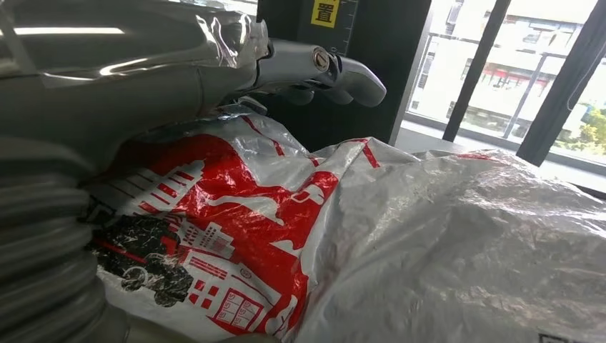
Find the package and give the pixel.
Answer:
(400, 236)

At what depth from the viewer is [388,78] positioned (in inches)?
9.56
